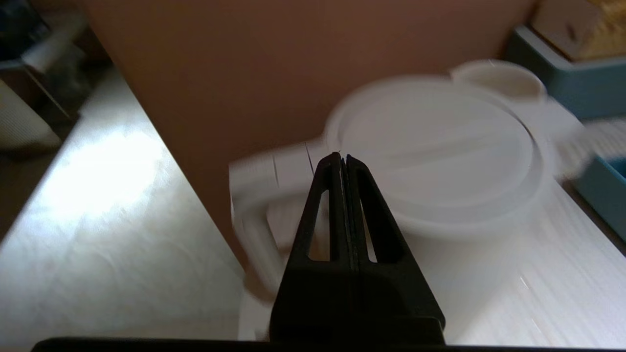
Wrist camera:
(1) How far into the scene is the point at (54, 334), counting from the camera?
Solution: 113.0 cm.
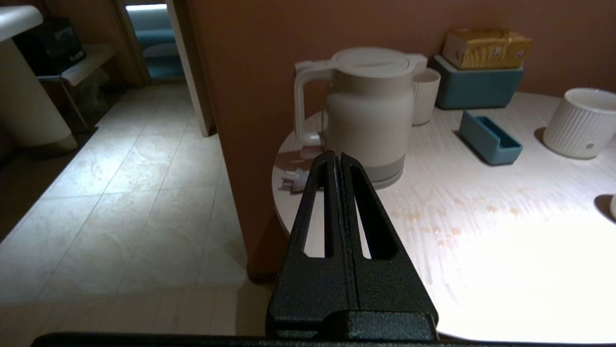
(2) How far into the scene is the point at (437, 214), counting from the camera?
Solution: 46.9 cm.
